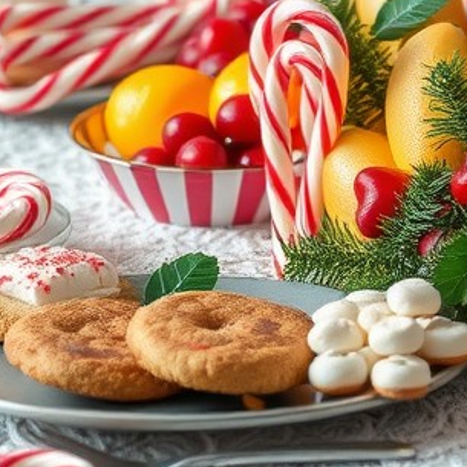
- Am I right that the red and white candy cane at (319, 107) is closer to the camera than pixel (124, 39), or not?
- yep
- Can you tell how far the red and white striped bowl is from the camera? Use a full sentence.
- The depth of the red and white striped bowl is 1.6 meters.
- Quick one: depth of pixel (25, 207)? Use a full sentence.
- From the viewpoint of this photo, pixel (25, 207) is 1.5 meters away.
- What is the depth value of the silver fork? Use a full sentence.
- The z-distance from the camera to the silver fork is 1.3 meters.
